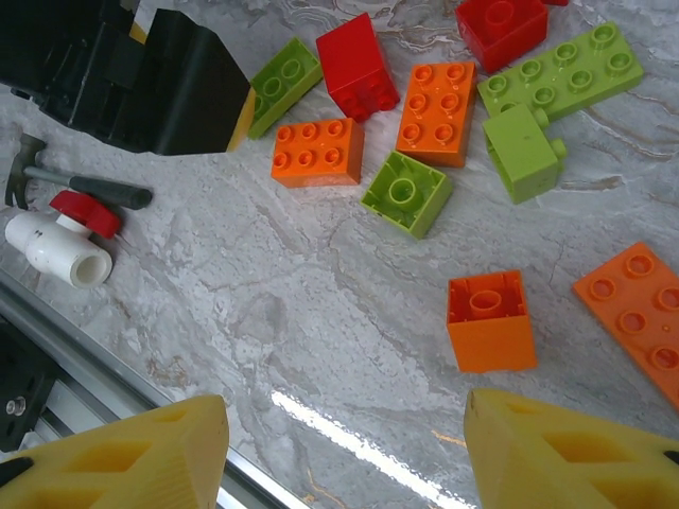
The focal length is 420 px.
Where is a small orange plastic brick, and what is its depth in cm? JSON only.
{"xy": [489, 320], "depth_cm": 16.3}
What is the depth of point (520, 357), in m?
0.167
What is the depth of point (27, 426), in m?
0.297
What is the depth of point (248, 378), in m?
0.237
